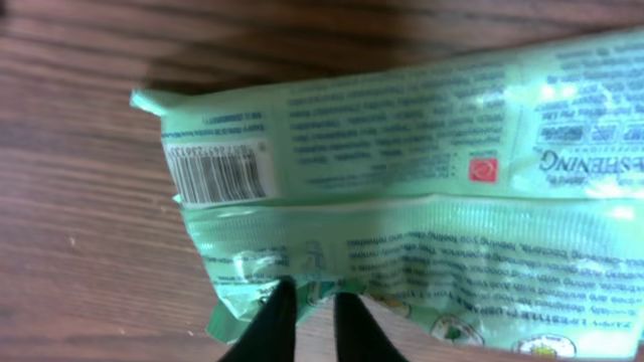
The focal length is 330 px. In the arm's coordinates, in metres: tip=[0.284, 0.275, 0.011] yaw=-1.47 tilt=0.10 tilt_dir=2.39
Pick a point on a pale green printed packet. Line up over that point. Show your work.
Pale green printed packet: pixel (513, 124)
Where the gripper would land: (318, 295)
Error right in the image ≈ 0.045 m
Error up in the image ≈ 0.052 m
Image right, in the arm's axes = (cos(yaw), sin(yaw)) = (cos(-1.47), sin(-1.47)) = (0.101, -0.995)
Image up, in the arm's axes = (-sin(yaw), cos(yaw)) = (0.995, 0.101)
Move = error right × image right + error up × image up = 0.045 × (0.101, -0.995) + 0.052 × (0.995, 0.101) = (0.056, -0.040) m
New position = tip + move = (0.284, 0.275) + (0.056, -0.040) = (0.340, 0.235) m
Distance to move = √(0.056² + (-0.040)²) = 0.069 m
Lined up before the move (within 0.02 m)? 0.069 ≥ 0.02, so no
